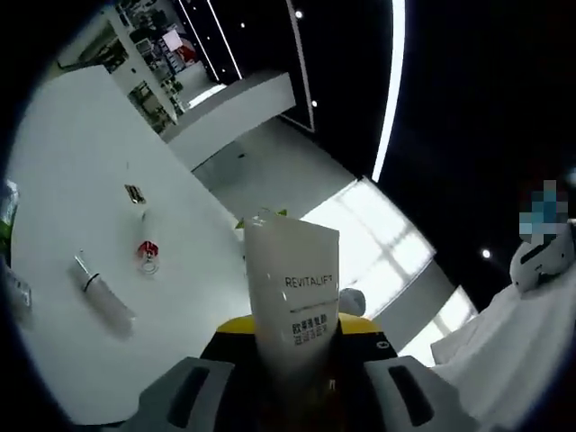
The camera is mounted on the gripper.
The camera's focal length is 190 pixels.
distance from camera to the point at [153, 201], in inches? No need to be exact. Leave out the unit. 18
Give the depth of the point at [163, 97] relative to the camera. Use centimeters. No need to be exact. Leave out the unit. 163
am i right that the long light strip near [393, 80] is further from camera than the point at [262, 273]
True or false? true
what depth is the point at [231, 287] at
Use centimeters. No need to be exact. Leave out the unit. 63
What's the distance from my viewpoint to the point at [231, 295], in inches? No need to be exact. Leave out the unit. 23
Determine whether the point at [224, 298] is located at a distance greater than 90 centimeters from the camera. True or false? false
